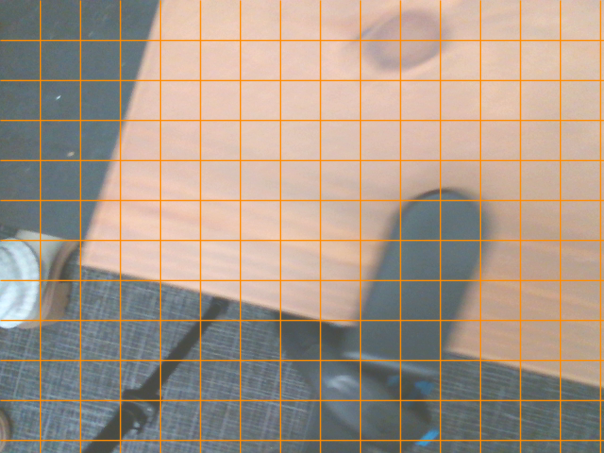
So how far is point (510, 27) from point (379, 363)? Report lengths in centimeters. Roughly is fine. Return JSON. {"answer_cm": 13}
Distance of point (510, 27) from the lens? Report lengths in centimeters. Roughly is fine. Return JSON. {"answer_cm": 21}
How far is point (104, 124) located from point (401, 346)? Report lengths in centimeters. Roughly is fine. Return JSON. {"answer_cm": 39}
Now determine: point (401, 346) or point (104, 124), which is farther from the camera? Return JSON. {"answer": "point (104, 124)"}
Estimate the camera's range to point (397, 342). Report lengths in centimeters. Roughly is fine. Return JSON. {"answer_cm": 21}
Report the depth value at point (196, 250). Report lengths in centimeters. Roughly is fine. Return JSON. {"answer_cm": 22}
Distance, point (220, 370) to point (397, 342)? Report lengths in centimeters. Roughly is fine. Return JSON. {"answer_cm": 81}
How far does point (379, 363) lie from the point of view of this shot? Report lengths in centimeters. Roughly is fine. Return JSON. {"answer_cm": 21}
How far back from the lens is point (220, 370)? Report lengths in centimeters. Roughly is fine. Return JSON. {"answer_cm": 97}
